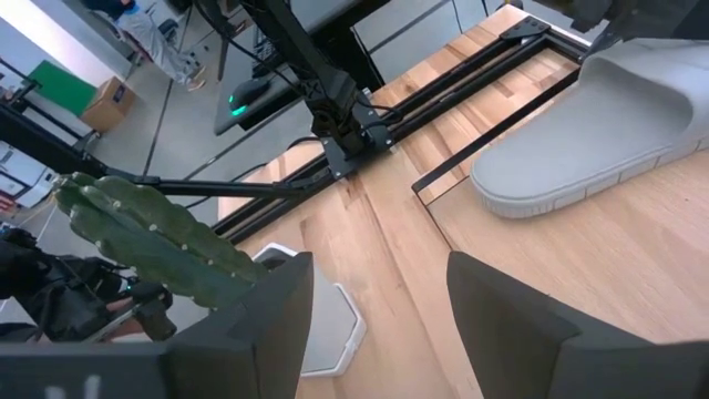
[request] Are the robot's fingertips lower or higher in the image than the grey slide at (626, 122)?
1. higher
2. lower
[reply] 2
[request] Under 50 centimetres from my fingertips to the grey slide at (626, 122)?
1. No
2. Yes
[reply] 2
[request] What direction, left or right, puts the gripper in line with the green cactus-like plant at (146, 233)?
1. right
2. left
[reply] 2
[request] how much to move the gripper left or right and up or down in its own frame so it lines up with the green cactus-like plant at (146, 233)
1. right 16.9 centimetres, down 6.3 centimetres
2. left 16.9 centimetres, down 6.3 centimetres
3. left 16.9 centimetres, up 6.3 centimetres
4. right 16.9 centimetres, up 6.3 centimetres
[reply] 2
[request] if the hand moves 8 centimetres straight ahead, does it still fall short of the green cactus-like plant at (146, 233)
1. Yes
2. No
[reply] 1
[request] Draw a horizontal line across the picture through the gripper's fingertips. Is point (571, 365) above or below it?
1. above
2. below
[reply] 2
